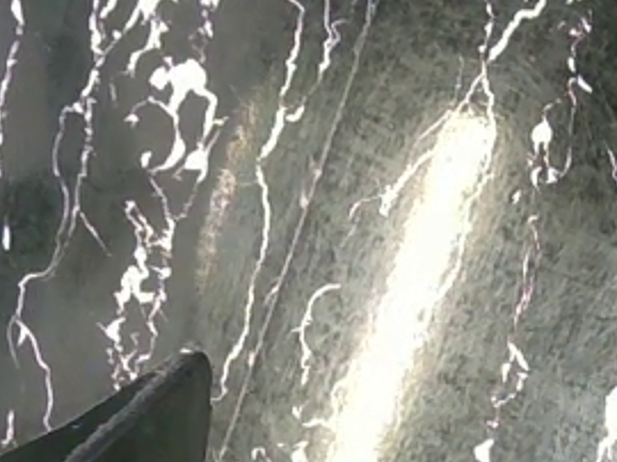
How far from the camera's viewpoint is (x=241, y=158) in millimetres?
325

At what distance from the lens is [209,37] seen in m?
0.327

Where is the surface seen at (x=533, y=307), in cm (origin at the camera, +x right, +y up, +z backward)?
(7.0, -2.4, -27.2)

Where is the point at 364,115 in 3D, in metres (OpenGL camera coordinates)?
(0.019, 0.038, -0.297)

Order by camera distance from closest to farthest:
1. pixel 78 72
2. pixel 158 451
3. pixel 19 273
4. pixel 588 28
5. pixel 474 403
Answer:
1. pixel 158 451
2. pixel 588 28
3. pixel 474 403
4. pixel 78 72
5. pixel 19 273

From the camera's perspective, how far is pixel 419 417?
0.298m

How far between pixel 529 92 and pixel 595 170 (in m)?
0.031

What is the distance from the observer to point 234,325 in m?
0.335

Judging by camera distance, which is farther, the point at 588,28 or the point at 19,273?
the point at 19,273

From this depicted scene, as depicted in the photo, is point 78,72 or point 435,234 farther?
point 78,72

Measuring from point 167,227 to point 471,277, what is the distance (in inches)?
4.88

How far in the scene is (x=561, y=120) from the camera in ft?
0.857

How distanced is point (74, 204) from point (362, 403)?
0.477 ft

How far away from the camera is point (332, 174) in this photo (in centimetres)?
30.6

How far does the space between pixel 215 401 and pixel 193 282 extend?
4.6cm

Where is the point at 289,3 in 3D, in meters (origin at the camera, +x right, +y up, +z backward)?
(-0.006, 0.077, -0.308)

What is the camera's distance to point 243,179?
32.6 cm

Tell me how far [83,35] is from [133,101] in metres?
0.035

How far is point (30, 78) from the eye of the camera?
0.376m

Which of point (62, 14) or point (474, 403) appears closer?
point (474, 403)

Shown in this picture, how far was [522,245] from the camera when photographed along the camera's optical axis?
27.2cm

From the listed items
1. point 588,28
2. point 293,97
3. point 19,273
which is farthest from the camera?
point 19,273

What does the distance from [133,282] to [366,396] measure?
108mm
